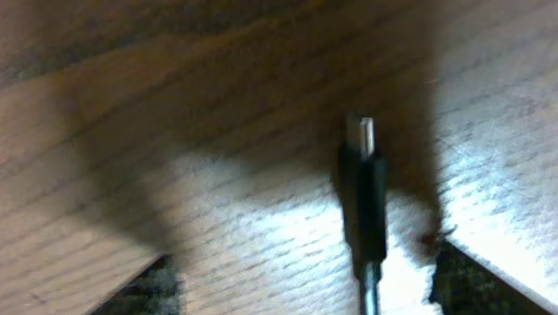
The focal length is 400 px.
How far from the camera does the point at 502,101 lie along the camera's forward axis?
7.8cm

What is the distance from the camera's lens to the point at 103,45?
7.8cm

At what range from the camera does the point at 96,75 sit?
0.265 ft

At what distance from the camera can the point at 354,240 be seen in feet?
0.29

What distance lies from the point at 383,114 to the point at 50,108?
70mm

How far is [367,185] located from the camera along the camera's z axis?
0.262 feet

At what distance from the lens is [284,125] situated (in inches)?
3.29

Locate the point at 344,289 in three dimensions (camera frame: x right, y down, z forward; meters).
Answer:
(0.017, 0.035, 0.106)

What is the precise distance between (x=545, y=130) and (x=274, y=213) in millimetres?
62

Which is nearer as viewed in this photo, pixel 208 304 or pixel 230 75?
pixel 230 75

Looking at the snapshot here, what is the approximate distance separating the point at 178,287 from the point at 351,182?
56 mm

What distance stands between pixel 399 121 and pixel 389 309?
0.06 metres

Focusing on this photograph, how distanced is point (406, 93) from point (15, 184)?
91mm

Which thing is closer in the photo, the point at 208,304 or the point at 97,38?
the point at 97,38

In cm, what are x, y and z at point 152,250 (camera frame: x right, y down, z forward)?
(-3.2, 2.4, 10.3)

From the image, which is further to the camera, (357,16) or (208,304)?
(208,304)

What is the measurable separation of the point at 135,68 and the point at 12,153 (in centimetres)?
3.8

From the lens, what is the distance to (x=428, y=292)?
0.276 ft

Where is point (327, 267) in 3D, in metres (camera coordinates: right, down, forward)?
(0.013, 0.028, 0.103)

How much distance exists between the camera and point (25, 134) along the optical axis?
0.09 metres

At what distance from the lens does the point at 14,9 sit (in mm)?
76
